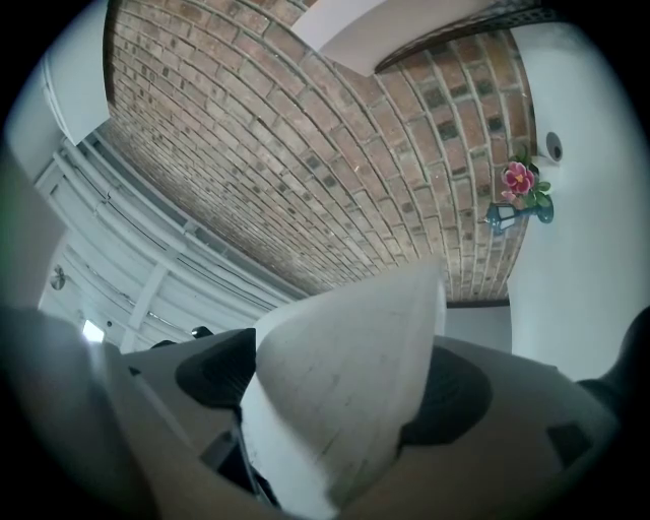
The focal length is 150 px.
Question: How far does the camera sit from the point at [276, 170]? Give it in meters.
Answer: About 0.461 m.

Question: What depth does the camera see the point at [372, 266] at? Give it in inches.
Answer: About 31.5 in.

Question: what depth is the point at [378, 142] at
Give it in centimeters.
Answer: About 30.4 cm.

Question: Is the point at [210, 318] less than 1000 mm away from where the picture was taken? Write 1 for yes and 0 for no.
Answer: 0

